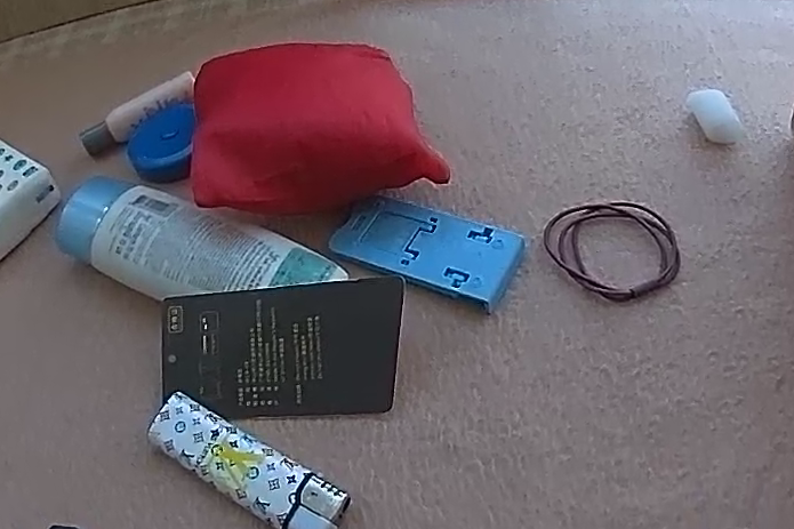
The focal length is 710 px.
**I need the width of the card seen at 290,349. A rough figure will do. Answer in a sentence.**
The width across the card seen at 290,349 works out to 5 centimetres.

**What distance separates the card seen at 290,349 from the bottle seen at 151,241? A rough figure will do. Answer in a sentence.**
As the crow flies, the card seen at 290,349 to the bottle seen at 151,241 is 8 centimetres.

